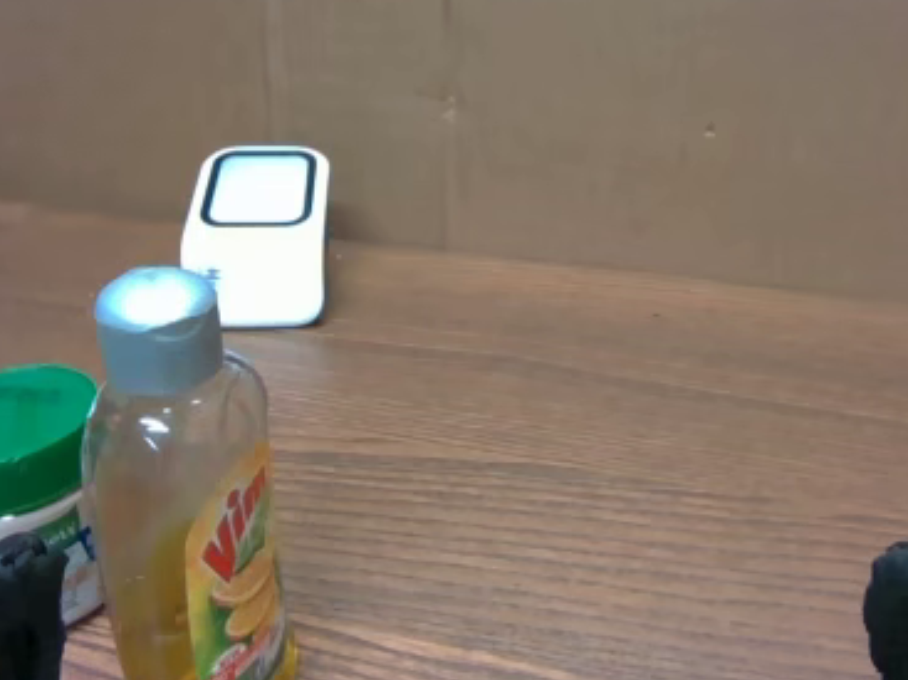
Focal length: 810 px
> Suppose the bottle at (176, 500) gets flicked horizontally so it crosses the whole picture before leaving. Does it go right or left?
right
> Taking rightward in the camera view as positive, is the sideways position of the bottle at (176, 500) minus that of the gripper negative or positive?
negative
